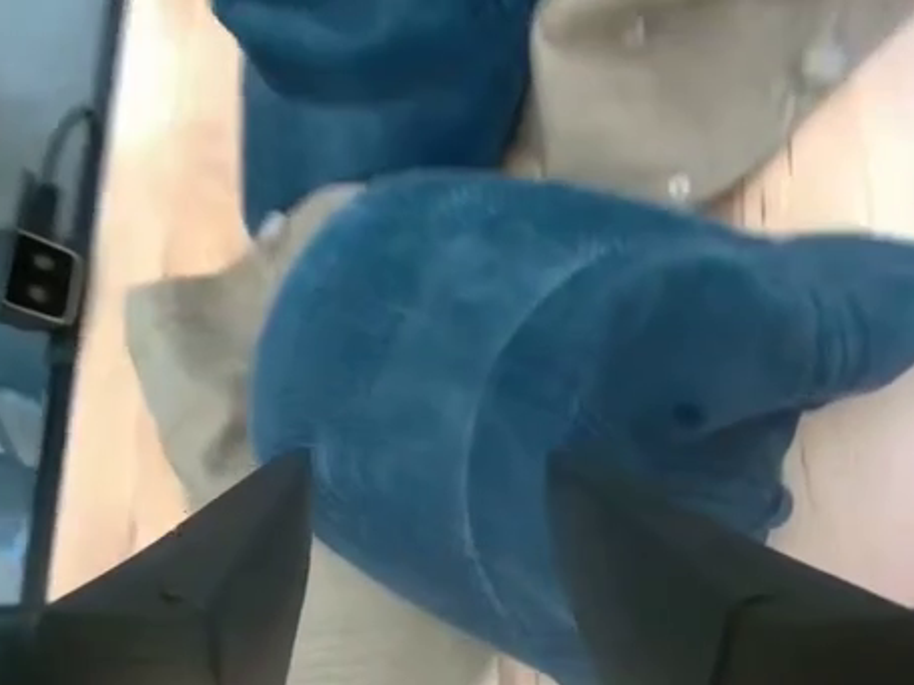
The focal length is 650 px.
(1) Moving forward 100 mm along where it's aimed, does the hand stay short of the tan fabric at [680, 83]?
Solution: yes
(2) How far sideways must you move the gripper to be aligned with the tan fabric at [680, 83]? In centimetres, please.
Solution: right: 10.1 cm
